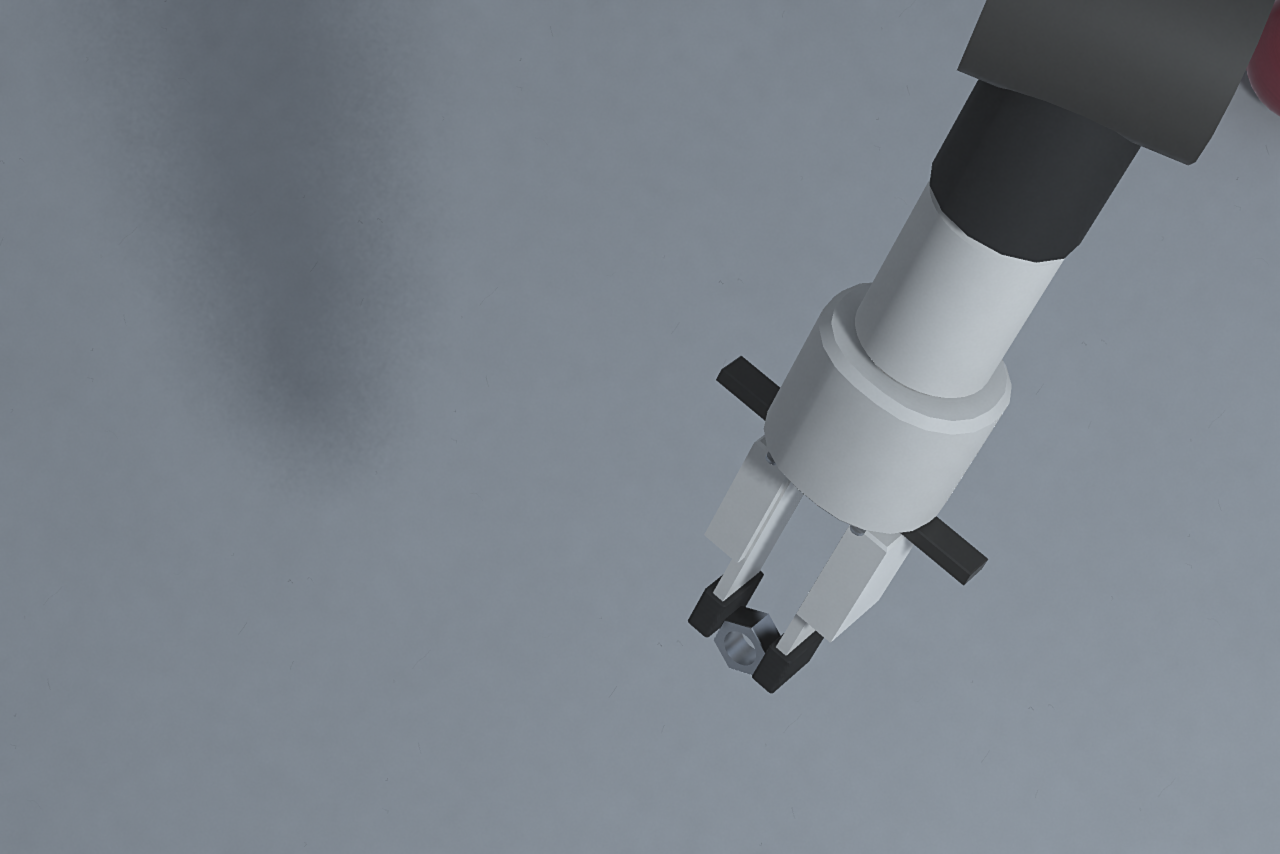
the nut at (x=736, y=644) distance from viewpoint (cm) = 83.6
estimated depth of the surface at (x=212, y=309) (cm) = 119.4
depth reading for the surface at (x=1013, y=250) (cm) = 67.6
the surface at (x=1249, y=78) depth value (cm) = 118.7
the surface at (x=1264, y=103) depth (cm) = 118.7
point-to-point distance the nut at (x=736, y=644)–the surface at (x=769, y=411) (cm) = 10.7
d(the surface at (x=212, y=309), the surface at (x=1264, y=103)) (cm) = 51.5
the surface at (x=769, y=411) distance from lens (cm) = 76.3
